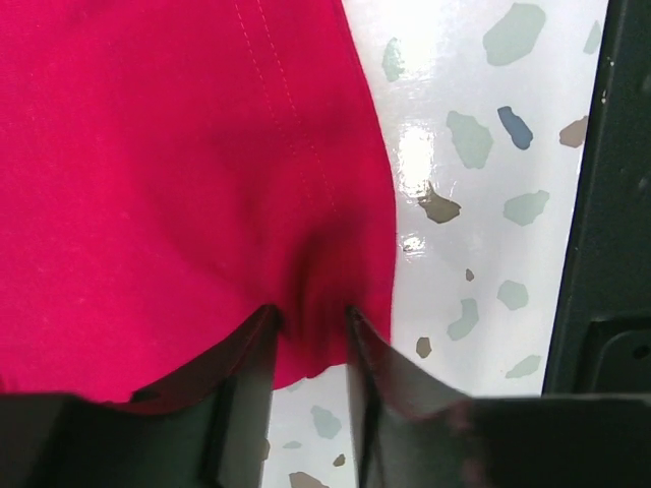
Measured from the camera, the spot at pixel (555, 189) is 5.3 in away.
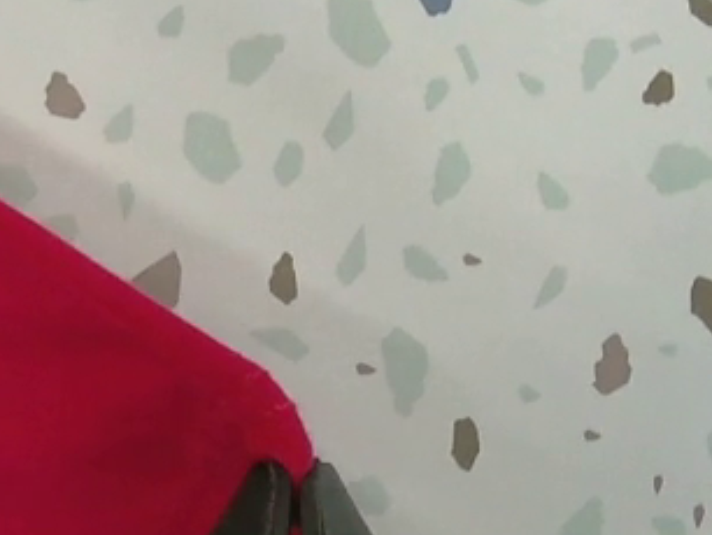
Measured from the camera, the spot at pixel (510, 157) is 10.1 in away.
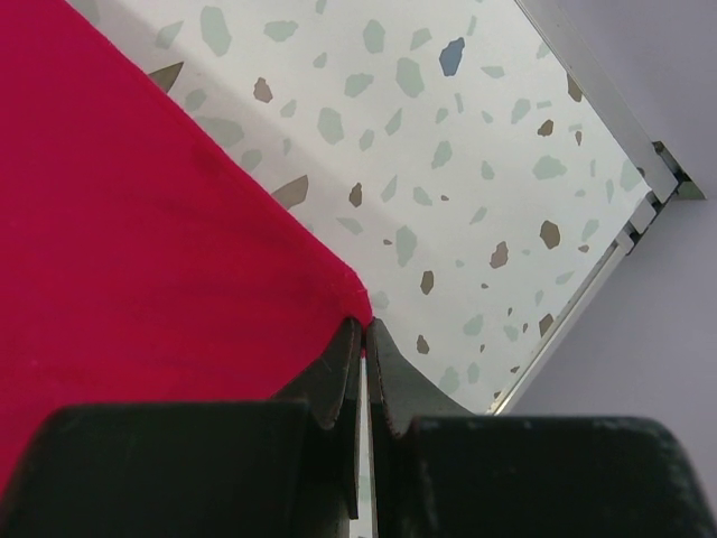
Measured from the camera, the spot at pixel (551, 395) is 12.3 in away.
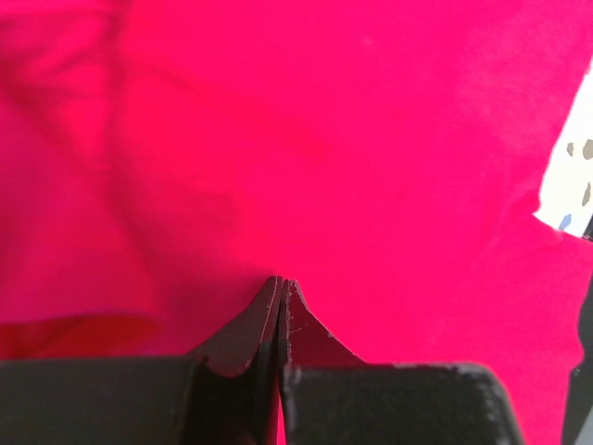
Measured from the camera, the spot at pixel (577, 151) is 9.1 in away.
